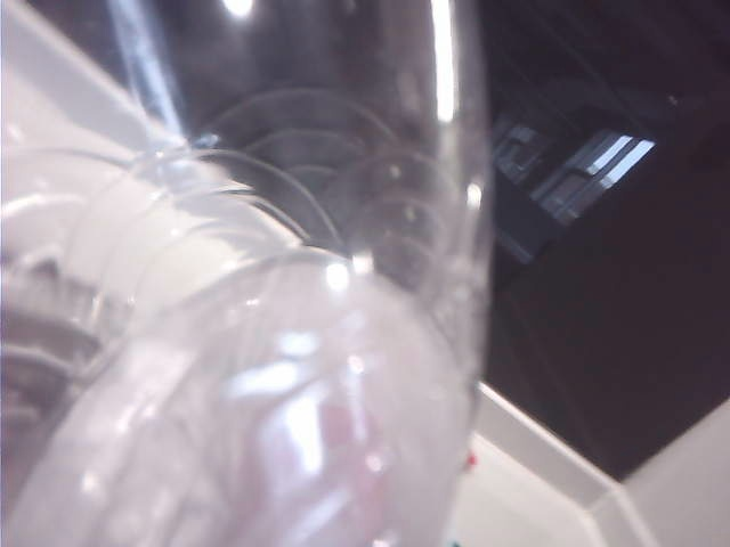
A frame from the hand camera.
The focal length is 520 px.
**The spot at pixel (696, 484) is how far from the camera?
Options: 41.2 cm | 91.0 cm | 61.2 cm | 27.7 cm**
61.2 cm

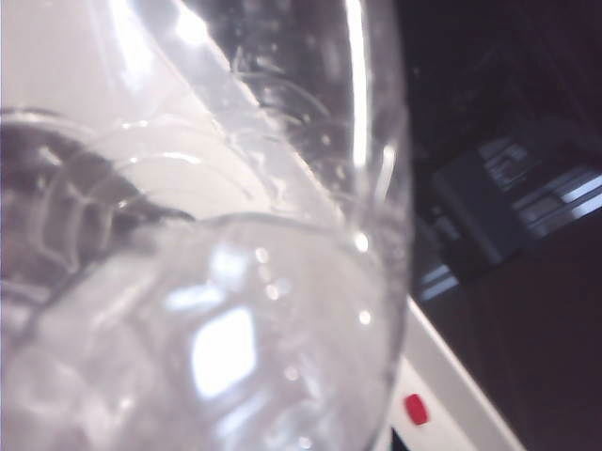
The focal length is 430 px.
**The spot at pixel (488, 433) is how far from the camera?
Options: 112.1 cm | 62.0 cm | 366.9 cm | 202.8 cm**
62.0 cm

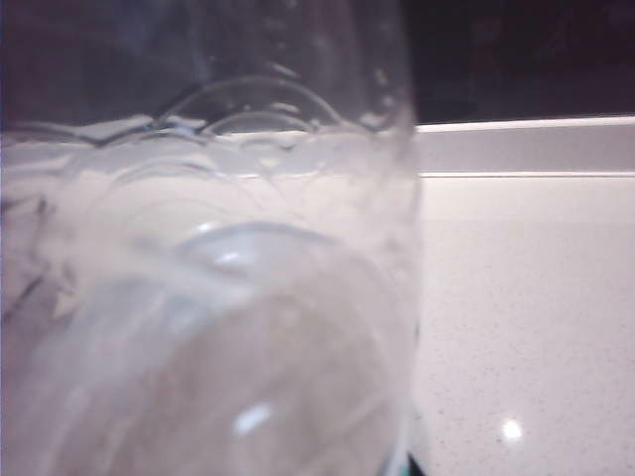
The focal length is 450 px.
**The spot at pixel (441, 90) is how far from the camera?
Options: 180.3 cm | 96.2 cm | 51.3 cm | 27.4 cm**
51.3 cm

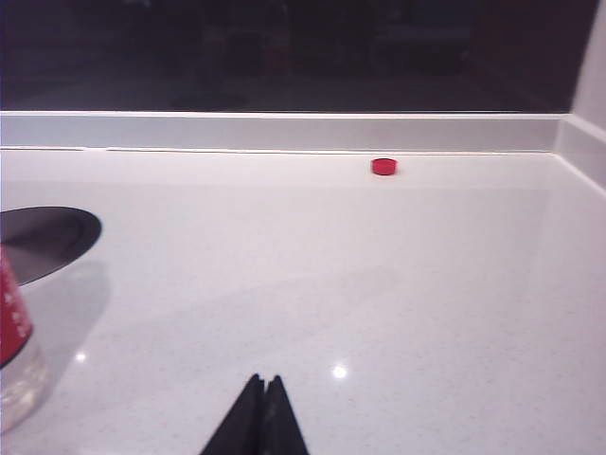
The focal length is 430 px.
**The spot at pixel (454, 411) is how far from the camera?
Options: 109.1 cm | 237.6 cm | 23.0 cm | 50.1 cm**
23.0 cm

